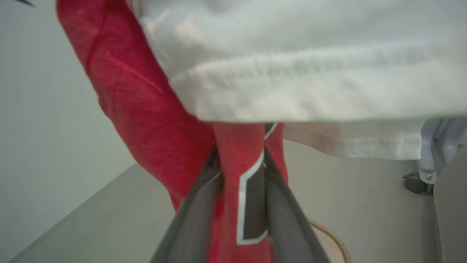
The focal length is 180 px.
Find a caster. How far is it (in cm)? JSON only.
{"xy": [419, 187], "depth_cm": 49.4}
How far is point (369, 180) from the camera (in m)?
0.573
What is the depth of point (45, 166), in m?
0.566
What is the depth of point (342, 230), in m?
0.474
